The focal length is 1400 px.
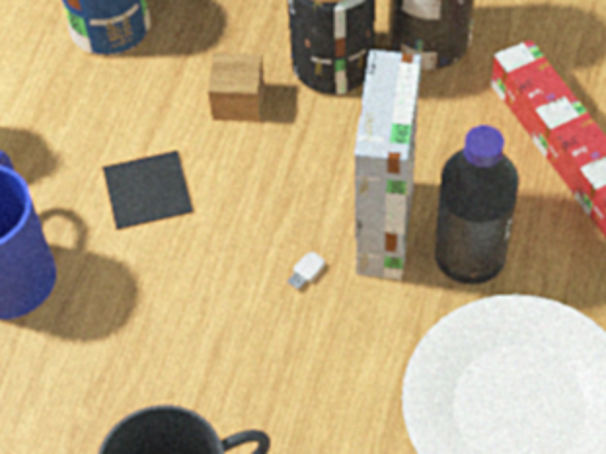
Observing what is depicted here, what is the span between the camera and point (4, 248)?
108.9cm

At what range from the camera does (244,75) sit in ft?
4.076

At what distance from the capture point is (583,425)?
1.097 metres

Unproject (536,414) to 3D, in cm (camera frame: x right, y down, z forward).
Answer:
(18.5, 14.8, 110.4)

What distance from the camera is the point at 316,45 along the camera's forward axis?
1.221 metres

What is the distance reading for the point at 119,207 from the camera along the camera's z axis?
1.223 meters

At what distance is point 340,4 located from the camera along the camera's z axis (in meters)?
1.176

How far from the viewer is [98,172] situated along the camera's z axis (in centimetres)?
124.6

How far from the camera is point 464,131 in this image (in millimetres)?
1256

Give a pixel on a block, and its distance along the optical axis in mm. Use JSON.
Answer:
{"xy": [236, 86], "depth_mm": 1236}

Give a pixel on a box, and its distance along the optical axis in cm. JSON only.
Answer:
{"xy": [384, 164], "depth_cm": 103.6}
